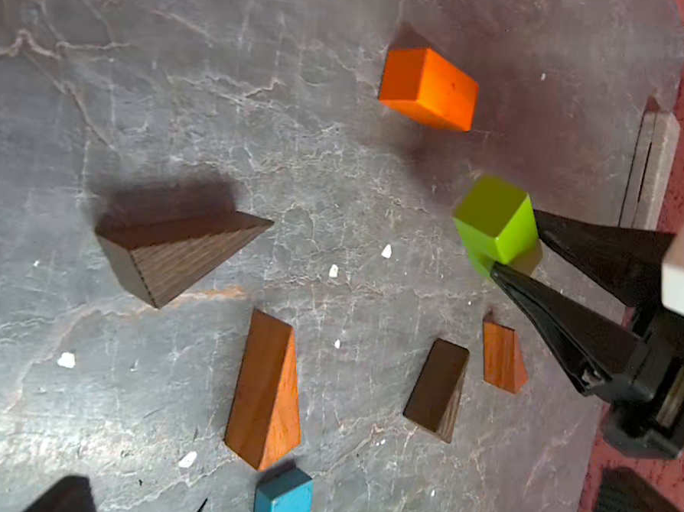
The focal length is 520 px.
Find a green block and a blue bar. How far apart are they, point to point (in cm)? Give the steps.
Green block: at (492, 214), depth ≈ 26.3 cm
Blue bar: at (283, 497), depth ≈ 27.3 cm
Gap in the image plane ≈ 17.7 cm
Depth gap = 27.3 - 26.3 = 1.0 cm
Total distance = √(gap in the image plane² + depth gap²) = √(17.7² + 1.0²) = 17.7 cm
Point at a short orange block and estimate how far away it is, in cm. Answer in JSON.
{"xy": [431, 92], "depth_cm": 29.2}
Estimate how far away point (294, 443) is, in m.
0.25
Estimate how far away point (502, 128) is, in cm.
42.0
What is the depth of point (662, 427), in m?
0.22
